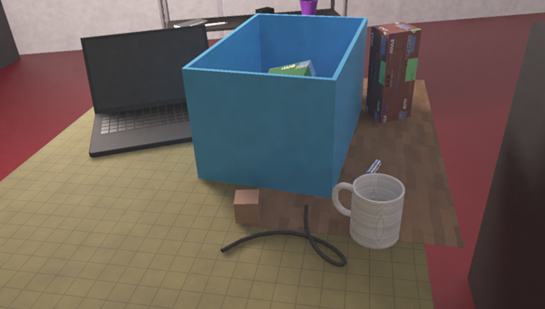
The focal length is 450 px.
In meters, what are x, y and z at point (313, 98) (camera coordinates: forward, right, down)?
(0.700, 0.064, -0.088)

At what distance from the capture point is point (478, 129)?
7.987 ft

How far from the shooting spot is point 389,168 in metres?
0.861

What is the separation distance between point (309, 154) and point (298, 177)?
5.3 centimetres

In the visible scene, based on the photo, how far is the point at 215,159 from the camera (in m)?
0.823

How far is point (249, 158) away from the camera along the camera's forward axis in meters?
0.797

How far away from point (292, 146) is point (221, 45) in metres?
0.264

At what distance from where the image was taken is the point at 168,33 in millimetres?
1128

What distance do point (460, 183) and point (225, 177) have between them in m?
1.501

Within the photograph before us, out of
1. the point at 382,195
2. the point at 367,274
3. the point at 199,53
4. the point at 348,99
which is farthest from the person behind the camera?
the point at 199,53

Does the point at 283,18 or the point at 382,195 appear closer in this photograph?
the point at 382,195

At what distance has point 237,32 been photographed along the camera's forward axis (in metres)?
0.938

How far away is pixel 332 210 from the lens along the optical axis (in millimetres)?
757

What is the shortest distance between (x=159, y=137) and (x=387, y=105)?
0.514 meters

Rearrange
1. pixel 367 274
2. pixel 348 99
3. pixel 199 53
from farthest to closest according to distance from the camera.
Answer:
1. pixel 199 53
2. pixel 348 99
3. pixel 367 274

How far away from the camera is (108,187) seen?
84.6cm

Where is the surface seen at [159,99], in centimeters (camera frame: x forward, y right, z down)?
(113.4, -28.7, -14.0)

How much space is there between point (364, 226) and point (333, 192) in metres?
0.077

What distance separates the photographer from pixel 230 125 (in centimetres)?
77.4

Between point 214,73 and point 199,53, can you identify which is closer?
point 214,73

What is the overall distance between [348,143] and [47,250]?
1.893 ft

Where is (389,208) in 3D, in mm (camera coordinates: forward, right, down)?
(635, 167, 77)
